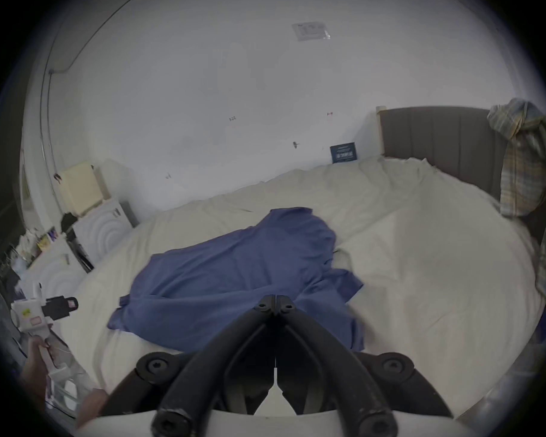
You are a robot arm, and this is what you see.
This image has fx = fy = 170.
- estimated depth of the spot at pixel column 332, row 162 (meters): 1.06
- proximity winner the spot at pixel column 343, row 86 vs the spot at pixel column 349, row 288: spot at pixel column 349, row 288
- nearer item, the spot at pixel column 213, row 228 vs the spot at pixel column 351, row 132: spot at pixel column 213, row 228
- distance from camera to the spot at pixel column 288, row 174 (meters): 1.03
